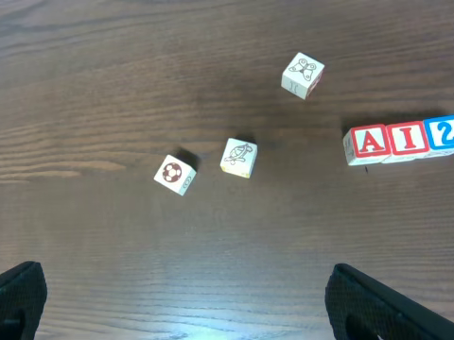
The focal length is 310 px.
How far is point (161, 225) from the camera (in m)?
0.340
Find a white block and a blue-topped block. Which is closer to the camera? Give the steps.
White block: pixel (175, 175), depth ≈ 31.6 cm
Blue-topped block: pixel (446, 131), depth ≈ 26.5 cm
Compare the depths: 26.5 < 31.6
Closer to the camera: blue-topped block
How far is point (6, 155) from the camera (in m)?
0.413
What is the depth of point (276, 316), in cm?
29.3
